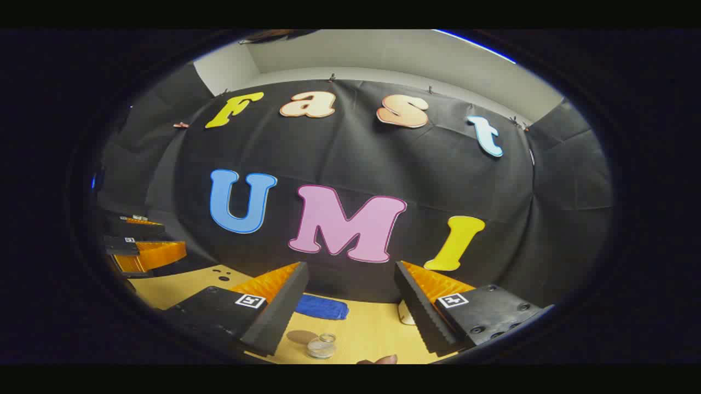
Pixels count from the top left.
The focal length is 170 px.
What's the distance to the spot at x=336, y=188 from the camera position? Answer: 53.6 centimeters
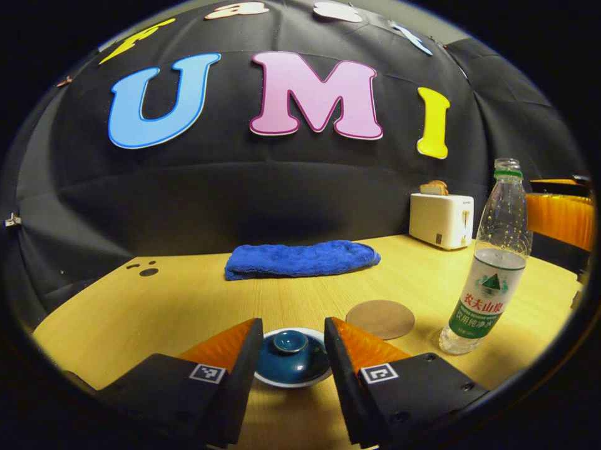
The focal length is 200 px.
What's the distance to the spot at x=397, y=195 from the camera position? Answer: 57.4 centimeters
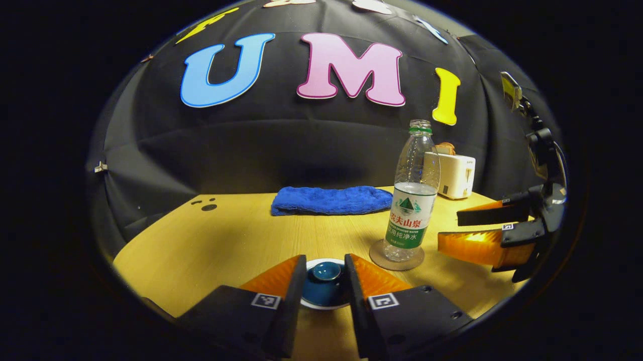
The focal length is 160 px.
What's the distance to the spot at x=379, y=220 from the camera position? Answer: 36.2 centimeters
